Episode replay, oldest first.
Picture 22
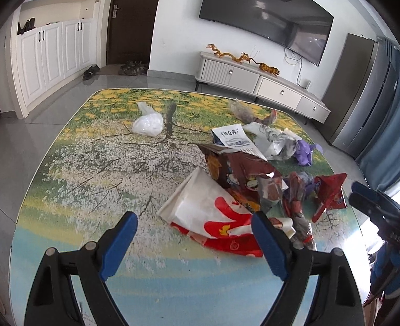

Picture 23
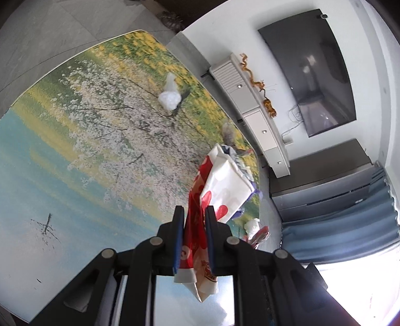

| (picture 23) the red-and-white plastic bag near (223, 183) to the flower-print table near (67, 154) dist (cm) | 16.3 |
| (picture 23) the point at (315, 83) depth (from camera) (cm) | 136.5 |
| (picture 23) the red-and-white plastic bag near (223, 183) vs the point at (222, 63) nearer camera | red-and-white plastic bag near (223, 183) |
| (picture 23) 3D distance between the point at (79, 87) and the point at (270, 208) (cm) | 240.0 |
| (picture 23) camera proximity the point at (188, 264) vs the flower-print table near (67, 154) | point at (188, 264) |
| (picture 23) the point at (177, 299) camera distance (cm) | 17.0 |
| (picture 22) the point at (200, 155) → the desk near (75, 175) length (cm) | 17.9 |
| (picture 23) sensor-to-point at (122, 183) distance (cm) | 17.4 |
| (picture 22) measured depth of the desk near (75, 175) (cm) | 16.0 |
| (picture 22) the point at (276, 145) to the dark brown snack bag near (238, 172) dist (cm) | 10.9 |
